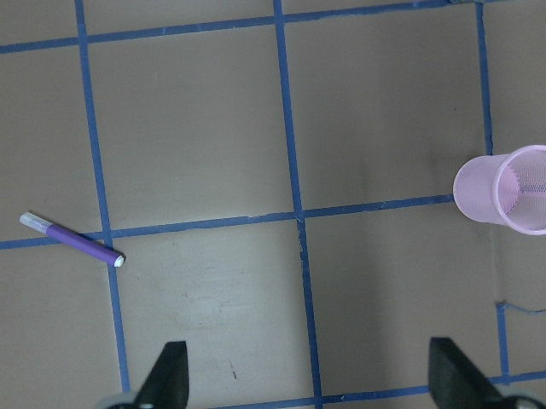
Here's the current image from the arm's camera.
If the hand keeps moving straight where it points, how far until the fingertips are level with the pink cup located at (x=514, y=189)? 32.9 centimeters or so.
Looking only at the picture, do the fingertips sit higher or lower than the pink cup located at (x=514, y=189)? The fingertips are lower in the picture.
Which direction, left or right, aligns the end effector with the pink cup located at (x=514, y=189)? right
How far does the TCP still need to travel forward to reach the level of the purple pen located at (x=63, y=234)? Estimated 31.9 centimeters.
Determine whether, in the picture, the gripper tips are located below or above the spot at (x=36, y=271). The gripper tips appear below the spot at (x=36, y=271) in the picture.
